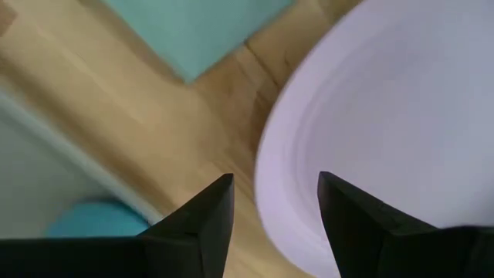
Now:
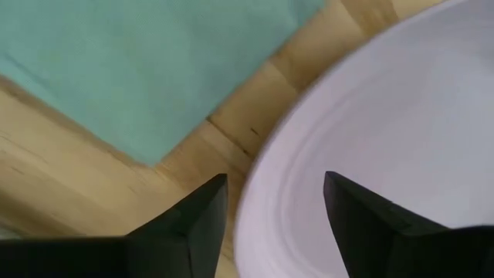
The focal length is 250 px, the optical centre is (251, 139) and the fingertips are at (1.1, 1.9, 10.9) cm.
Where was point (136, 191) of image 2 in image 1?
[171, 107]
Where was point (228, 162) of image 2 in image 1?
[256, 89]
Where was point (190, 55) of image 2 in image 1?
out of view
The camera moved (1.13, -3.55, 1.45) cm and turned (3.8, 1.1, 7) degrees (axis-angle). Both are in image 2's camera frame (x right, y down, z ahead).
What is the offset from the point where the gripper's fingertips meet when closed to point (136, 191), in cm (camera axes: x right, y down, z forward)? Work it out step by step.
In image 1: (171, 107)
Lens distortion: small
Without the rotation = (171, 107) rotated by (-3.8, -1.1, -7) degrees = (164, 134)
Shift in y = 134 - 191 = -57 px
Pixels from centre = 134 - 139 = -5 px
Depth = (focal length × move down - pixels from centre × move ahead) / shift = (250 × (-3.55) - (-5) × 1.45) / (-57) = (-887.5 - (-7.25)) / (-57) = -880.25 / (-57) = 15.4 cm
Right of the camera = (x - centre x) × depth / focal length = (136 - 251) × 15.4 / 250 = -7.1 cm
Down from the camera = (y - centre y) × depth / focal length = (191 - 139) × 15.4 / 250 = 3.2 cm
From the fingertips = (right, down, depth) - fingertips = (-7.1, 3.2, 15.4) - (1.1, 1.9, 10.9) = (-8.2, 1.3, 4.5) cm
Between the fingers? no
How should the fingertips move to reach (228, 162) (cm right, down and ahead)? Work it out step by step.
In image 1: (256, 89)
Lens distortion: small
Without the rotation = (256, 89) rotated by (-3.8, -1.1, -7) degrees = (246, 106)
Shift in y = 106 - 162 = -56 px
Pixels from centre = 106 - 139 = -33 px
Depth = (focal length × move down - pixels from centre × move ahead) / shift = (250 × (-3.55) - (-33) × 1.45) / (-56) = (-887.5 - (-47.85)) / (-56) = -839.65 / (-56) = 15.0 cm
Right of the camera = (x - centre x) × depth / focal length = (228 - 251) × 15.0 / 250 = -1.4 cm
Down from the camera = (y - centre y) × depth / focal length = (162 - 139) × 15.0 / 250 = 1.4 cm
From the fingertips = (right, down, depth) - fingertips = (-1.4, 1.4, 15.0) - (1.1, 1.9, 10.9) = (-2.5, -0.5, 4.1) cm
Between the fingers? no
